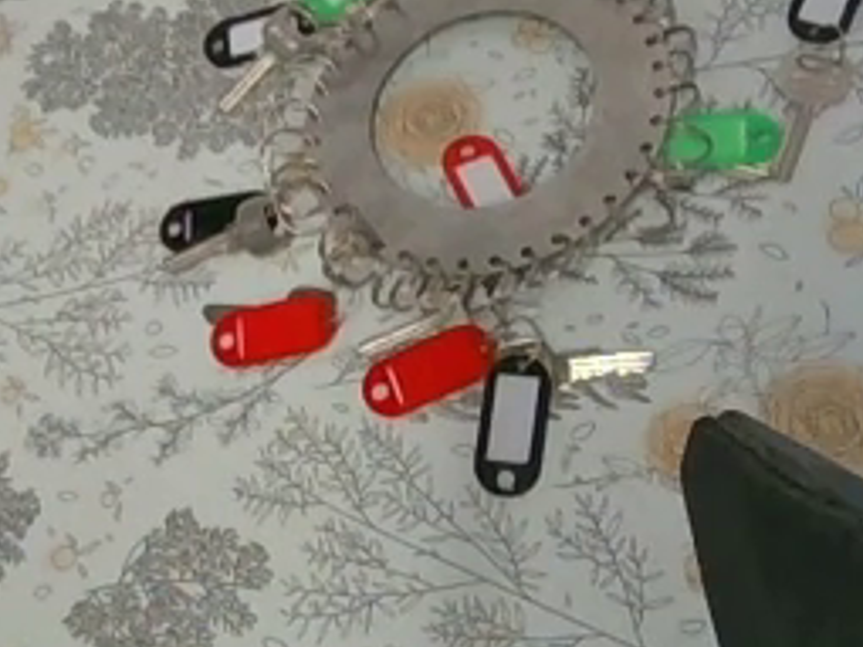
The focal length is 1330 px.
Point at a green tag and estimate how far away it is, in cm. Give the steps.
Position in the image: (705, 140)
Edges: (668, 138), (783, 138)
Apparent size = 783 - 668 = 115 px
True size ≈ 3.9 cm
Distance from the camera = focal length · true size / apparent size = 1330 · 3.9 / 115 = 45.1 cm
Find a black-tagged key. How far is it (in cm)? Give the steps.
Position in the image: (519, 391)
Edges: (501, 496), (525, 352)
Apparent size = √((525 - 501)² + (496 - 352)²) = 146 px
True size ≈ 4.9 cm
Distance from the camera = focal length · true size / apparent size = 1330 · 4.9 / 146 = 44.6 cm
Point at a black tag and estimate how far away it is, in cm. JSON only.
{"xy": [827, 1], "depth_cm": 47.6}
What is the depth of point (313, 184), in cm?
51.1
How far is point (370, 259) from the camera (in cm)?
48.9
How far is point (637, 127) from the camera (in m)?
0.472
